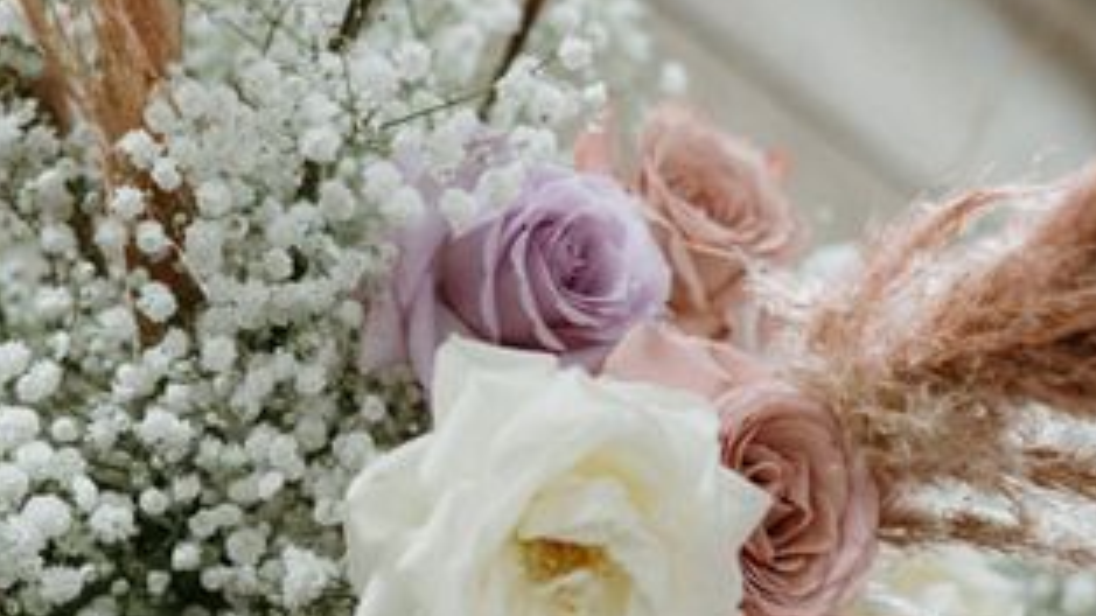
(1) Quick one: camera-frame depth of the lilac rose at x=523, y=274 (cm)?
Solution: Its depth is about 80.9 cm.
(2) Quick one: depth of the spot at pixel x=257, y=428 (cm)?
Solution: Its depth is about 81.3 cm.
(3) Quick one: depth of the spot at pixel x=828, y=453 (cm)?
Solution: Its depth is about 79.5 cm.
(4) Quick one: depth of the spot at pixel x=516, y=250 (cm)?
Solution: Its depth is about 81.0 cm.
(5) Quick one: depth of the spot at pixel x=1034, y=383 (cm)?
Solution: Its depth is about 76.4 cm.
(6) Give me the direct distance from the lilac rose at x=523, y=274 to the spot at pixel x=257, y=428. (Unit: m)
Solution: Just about 0.056 m.
